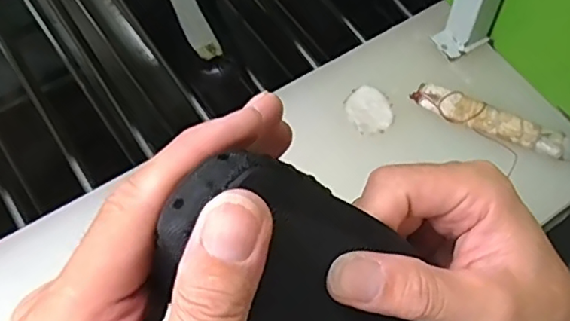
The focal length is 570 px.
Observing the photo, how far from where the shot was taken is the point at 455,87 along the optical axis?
52.1 centimetres

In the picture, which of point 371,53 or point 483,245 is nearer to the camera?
point 483,245

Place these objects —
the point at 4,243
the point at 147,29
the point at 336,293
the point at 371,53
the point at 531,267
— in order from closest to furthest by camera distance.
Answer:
the point at 336,293, the point at 531,267, the point at 4,243, the point at 371,53, the point at 147,29

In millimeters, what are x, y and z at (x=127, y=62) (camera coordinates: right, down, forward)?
(-226, -141, 871)

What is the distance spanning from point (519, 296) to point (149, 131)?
669 millimetres

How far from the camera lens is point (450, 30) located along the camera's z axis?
0.54m

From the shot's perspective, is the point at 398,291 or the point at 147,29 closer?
the point at 398,291

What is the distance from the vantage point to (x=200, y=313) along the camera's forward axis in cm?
16.3

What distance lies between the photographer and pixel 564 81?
47.3 centimetres

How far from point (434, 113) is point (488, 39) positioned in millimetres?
108

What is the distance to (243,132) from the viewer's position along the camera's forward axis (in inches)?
7.86

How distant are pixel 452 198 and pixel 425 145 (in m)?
0.26

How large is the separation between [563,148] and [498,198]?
0.28 meters

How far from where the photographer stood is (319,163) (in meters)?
0.49

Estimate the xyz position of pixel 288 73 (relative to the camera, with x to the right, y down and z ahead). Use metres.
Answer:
(0.008, -0.129, 0.863)

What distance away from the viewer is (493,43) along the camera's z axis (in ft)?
1.76

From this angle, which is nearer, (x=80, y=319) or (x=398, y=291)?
(x=80, y=319)

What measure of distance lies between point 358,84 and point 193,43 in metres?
0.17

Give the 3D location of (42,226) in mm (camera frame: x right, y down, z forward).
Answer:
(-187, 52, 465)

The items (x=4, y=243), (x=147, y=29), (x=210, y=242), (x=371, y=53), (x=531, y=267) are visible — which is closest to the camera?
(x=210, y=242)

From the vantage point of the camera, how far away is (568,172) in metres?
0.47

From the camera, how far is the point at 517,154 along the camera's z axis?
474 mm
